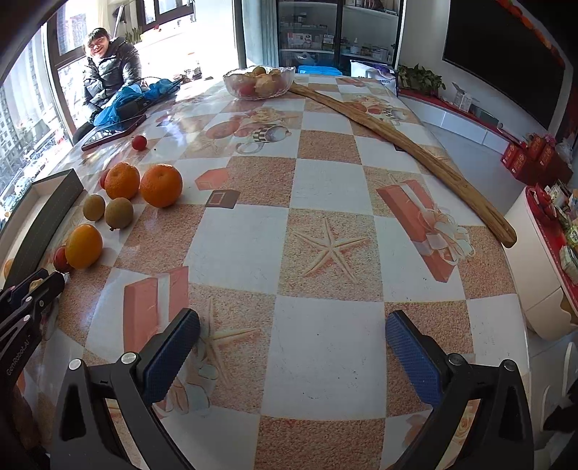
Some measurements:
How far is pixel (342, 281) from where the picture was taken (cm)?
approximately 12.5 cm
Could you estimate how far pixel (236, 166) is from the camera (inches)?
approximately 7.4 in
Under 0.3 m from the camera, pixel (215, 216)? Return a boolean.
true
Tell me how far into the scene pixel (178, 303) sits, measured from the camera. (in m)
approximately 0.115 m
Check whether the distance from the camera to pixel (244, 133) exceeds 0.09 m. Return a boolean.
true
